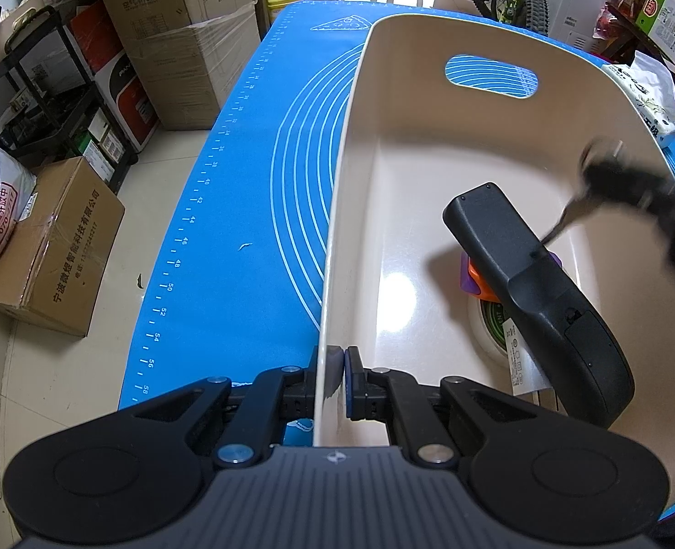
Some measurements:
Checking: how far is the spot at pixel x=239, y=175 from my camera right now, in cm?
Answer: Roughly 27.7 centimetres from the viewpoint.
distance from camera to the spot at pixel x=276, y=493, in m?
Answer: That's 0.048 metres.
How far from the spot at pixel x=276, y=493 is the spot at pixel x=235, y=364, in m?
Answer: It's about 0.175 metres.
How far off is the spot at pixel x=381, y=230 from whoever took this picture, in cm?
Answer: 24.5 centimetres.
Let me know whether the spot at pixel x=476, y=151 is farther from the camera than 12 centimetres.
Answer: yes
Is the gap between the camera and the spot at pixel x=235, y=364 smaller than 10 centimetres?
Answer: no
